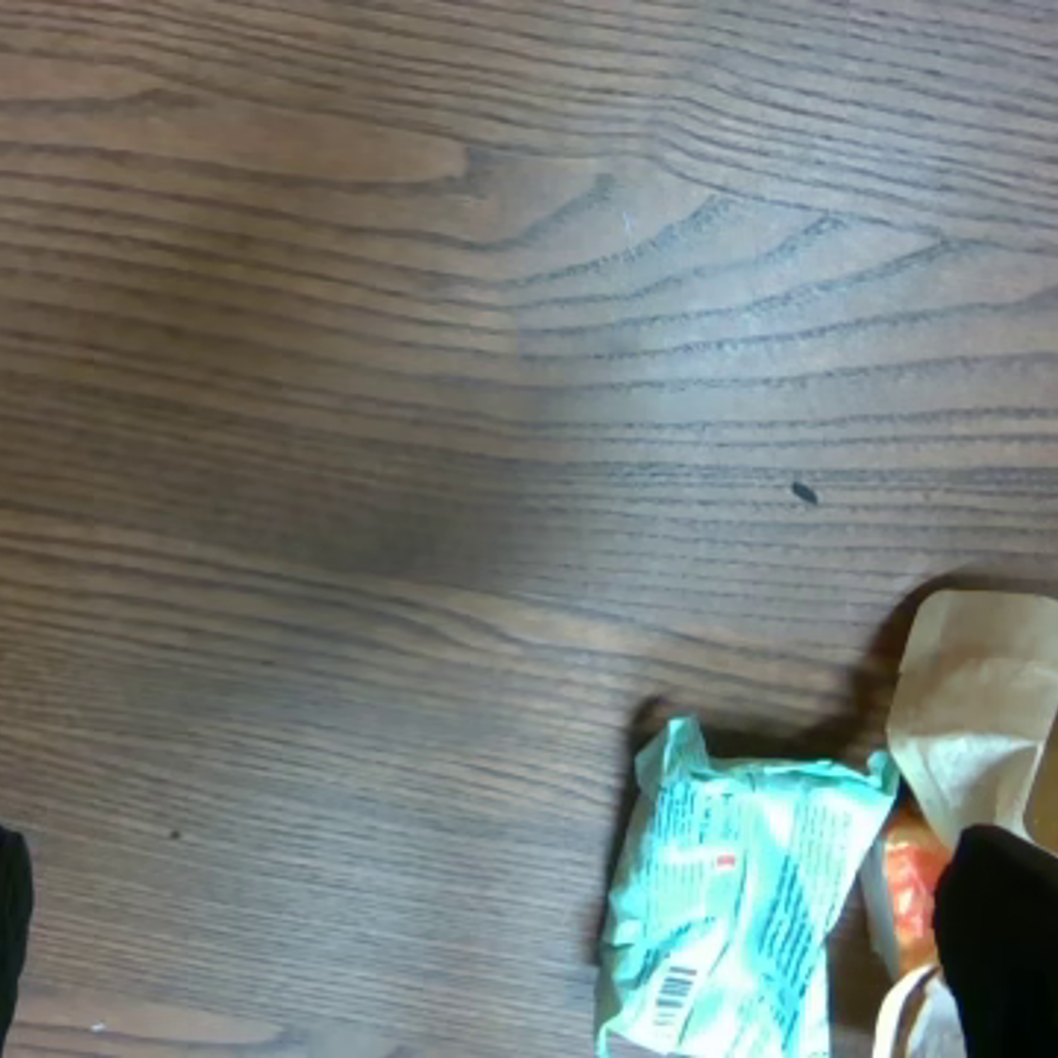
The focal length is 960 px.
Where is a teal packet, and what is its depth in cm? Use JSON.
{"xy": [753, 833], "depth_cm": 26.5}
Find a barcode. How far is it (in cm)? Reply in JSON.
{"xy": [677, 988], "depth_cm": 28.6}
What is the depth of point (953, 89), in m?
0.250
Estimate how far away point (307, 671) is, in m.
0.289
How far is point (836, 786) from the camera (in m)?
0.261
